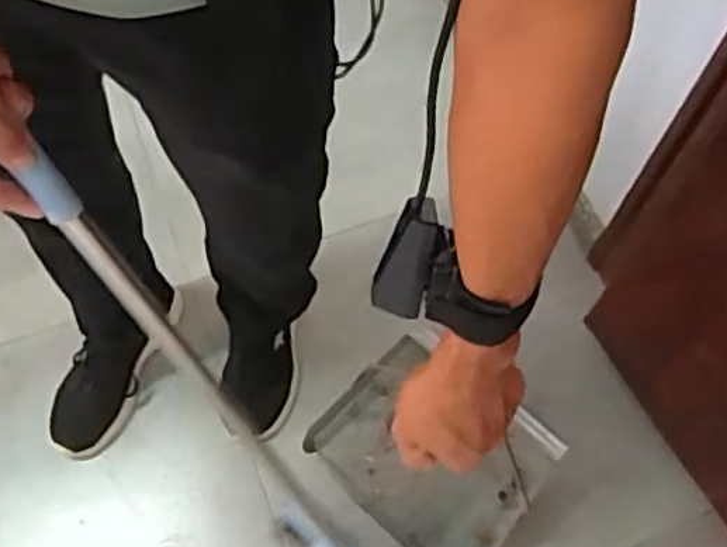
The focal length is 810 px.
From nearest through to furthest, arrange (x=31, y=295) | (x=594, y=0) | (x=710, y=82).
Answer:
(x=594, y=0) → (x=710, y=82) → (x=31, y=295)

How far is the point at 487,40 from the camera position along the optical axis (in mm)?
350

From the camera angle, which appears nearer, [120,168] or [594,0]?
[594,0]

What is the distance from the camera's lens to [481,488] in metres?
1.071

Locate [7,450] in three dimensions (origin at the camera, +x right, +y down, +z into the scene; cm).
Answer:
(-48.8, 24.4, 112.9)

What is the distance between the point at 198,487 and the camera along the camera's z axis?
1110 mm

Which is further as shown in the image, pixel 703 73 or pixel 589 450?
pixel 589 450

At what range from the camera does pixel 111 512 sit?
110.2 cm

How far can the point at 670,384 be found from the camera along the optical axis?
40.51 inches

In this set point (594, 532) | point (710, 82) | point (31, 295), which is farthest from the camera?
point (31, 295)

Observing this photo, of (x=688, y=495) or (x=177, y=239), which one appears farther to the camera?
(x=177, y=239)

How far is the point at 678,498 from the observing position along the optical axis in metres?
1.053

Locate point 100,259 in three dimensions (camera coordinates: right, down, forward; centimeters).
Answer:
(-17.1, -0.9, 53.7)

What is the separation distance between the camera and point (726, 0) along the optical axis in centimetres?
78.5

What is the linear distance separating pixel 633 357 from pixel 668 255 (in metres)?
0.158

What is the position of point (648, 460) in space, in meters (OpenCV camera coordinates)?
(0.381, 0.250, 1.063)

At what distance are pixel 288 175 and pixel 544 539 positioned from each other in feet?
2.184

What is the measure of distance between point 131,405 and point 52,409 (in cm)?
10.8

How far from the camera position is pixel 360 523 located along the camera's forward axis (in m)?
1.081

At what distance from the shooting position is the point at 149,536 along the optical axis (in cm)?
108.7

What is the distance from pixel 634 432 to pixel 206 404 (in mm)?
593

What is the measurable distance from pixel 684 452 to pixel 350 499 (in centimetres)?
44.4

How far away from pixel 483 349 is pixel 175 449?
2.481ft
